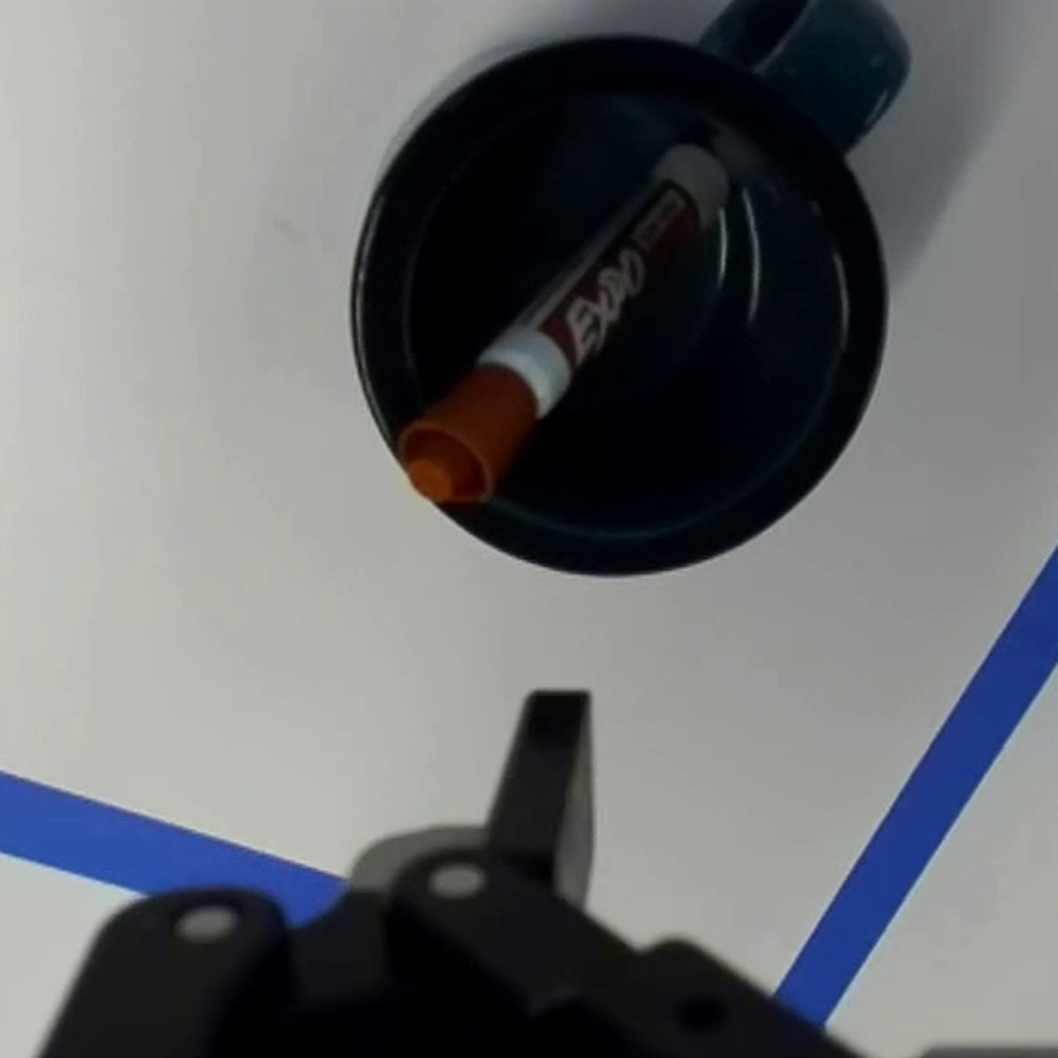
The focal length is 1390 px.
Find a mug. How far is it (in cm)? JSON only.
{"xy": [687, 380], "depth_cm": 34.1}
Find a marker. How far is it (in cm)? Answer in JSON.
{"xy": [583, 313], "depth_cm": 27.6}
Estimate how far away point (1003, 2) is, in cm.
34.3
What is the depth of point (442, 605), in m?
0.372
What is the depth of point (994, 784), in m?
0.439
